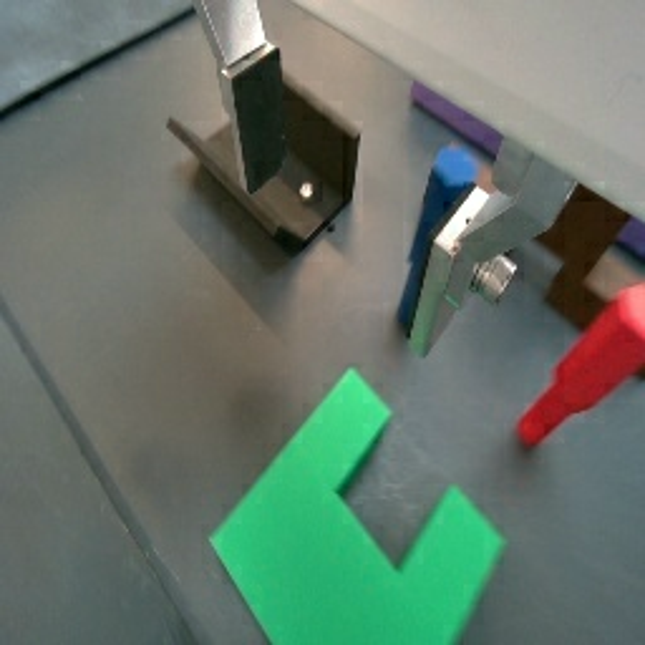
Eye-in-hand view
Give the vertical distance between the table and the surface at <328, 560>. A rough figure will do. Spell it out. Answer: three centimetres
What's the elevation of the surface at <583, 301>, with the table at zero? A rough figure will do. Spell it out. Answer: two centimetres
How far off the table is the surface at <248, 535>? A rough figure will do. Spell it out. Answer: three centimetres
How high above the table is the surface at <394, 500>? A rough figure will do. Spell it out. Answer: zero centimetres
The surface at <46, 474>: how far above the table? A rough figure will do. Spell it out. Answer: two centimetres
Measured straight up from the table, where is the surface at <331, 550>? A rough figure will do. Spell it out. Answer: three centimetres
